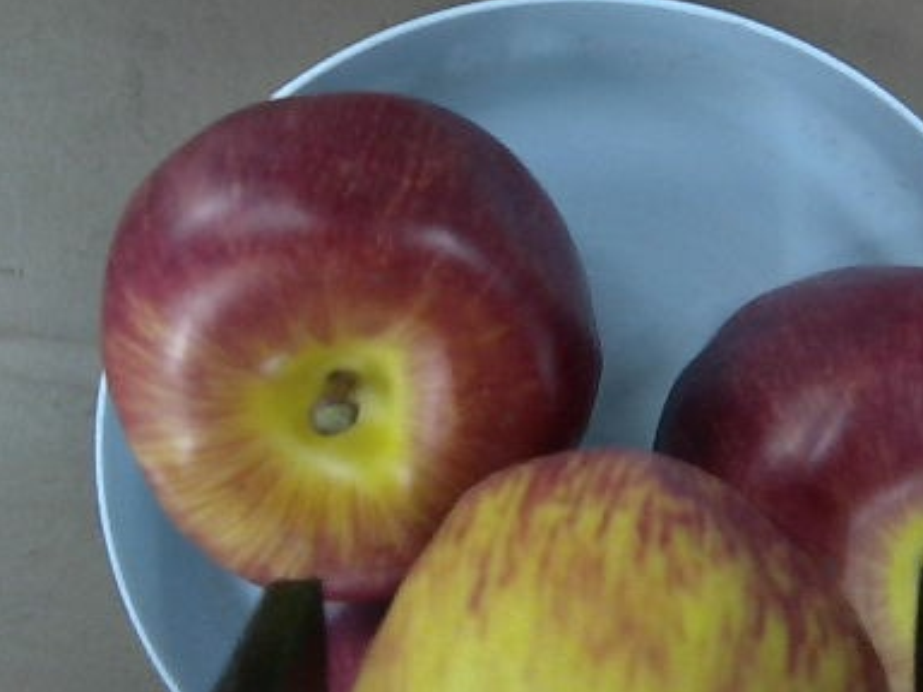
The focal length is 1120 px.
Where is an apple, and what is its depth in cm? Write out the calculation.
Position in the image: (349, 306)
Opposite edges: (148, 479), (529, 173)
Apparent size = sqrt((529 - 148)**2 + (479 - 173)**2) = 489 px
Actual size ~ 7.0 cm
Depth = focal length * actual size / apparent size = 1120 * 7.0 / 489 = 16.0 cm
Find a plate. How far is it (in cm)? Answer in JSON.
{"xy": [717, 162], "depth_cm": 21.1}
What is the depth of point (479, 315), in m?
0.153
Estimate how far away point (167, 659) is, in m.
0.218
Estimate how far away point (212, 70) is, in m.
0.217
